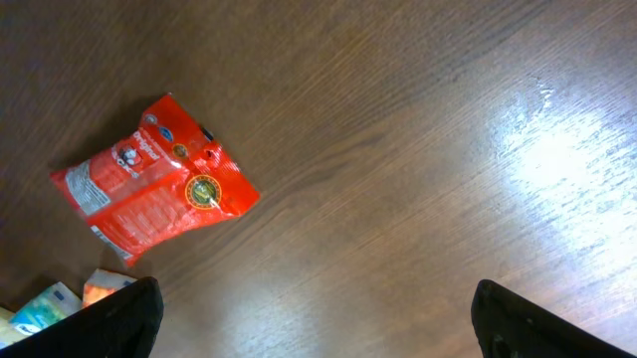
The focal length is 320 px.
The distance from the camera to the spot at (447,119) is 24.9 cm.
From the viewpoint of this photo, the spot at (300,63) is 24.3 cm away.
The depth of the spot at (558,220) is 27.4 cm.
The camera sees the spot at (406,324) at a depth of 33.6 cm.
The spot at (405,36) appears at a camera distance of 22.9 cm.
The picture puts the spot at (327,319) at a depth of 34.3 cm.
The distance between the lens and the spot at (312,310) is 34.0 cm.
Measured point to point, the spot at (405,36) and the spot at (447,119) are 7.0 cm apart.
